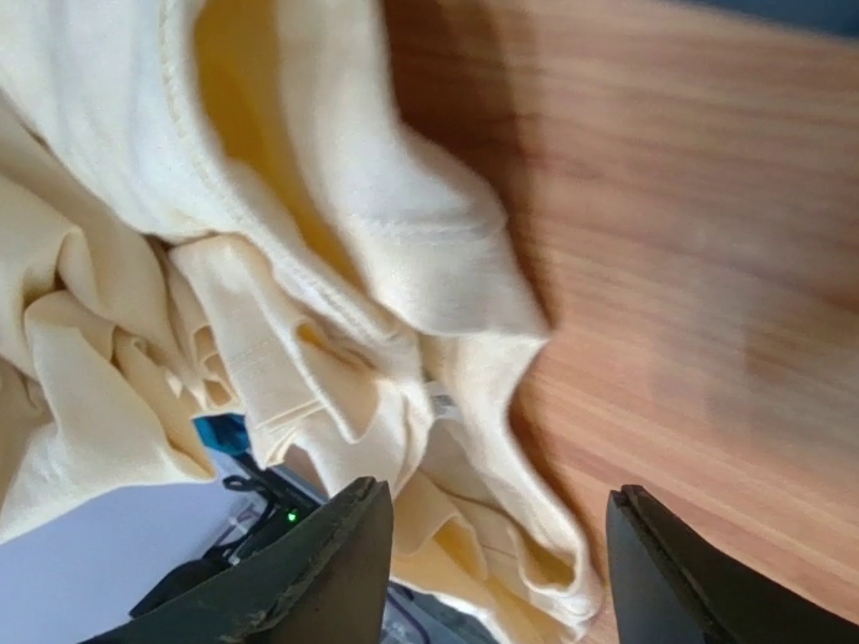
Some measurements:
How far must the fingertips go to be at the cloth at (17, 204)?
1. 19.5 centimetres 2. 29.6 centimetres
1
